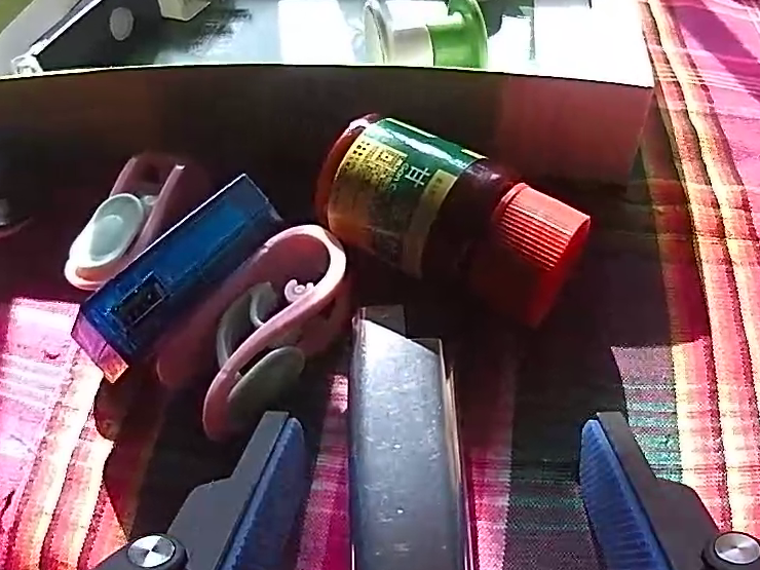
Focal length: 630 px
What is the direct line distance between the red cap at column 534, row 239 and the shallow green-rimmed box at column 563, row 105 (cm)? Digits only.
4.5

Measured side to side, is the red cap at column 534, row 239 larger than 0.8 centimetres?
yes

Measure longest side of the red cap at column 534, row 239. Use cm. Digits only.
2.6

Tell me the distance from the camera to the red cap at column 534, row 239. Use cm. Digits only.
12.4

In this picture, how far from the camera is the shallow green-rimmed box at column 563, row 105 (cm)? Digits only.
15.1

